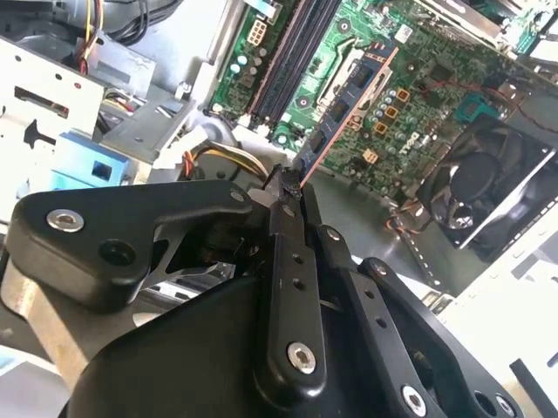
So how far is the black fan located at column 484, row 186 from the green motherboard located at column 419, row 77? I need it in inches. ~5.1 in
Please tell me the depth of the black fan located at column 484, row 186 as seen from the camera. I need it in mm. Roughly 263 mm from the viewpoint.
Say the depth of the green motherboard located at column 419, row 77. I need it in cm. 33.0 cm.
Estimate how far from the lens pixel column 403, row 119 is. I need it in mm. Its depth is about 351 mm.
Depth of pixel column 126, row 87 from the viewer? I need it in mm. It's roughly 288 mm from the lens.
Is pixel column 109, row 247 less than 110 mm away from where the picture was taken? Yes
